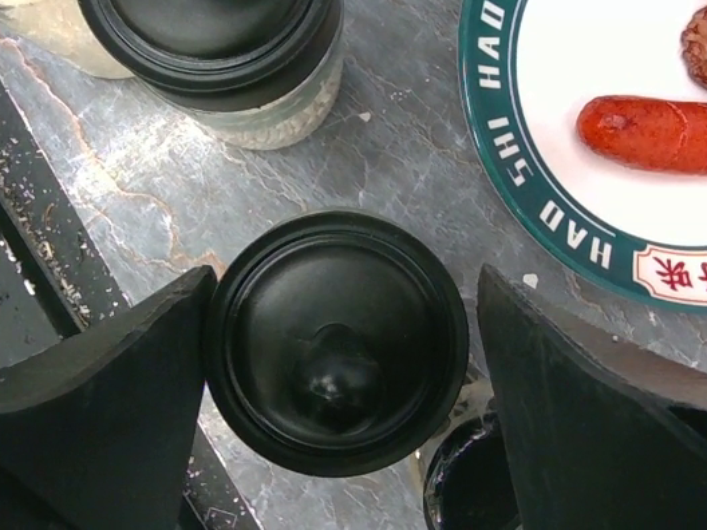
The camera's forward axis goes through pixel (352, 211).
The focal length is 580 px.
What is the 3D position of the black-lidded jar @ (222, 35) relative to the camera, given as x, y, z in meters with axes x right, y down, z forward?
(-0.029, -0.040, 0.130)
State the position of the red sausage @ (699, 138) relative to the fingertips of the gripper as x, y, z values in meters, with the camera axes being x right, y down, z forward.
(0.130, -0.044, 0.064)
